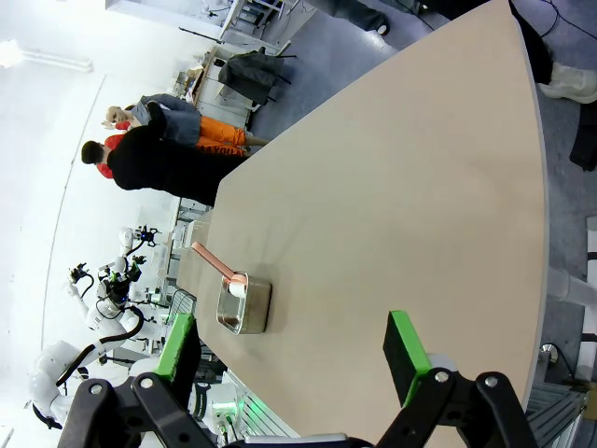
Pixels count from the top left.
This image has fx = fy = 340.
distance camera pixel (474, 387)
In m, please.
0.088m
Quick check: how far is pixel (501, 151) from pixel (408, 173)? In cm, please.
13.3cm
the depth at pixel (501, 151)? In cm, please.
28.4cm
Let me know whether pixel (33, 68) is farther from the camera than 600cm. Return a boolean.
false
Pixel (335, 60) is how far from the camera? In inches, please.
99.0in
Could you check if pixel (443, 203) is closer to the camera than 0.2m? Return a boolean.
false
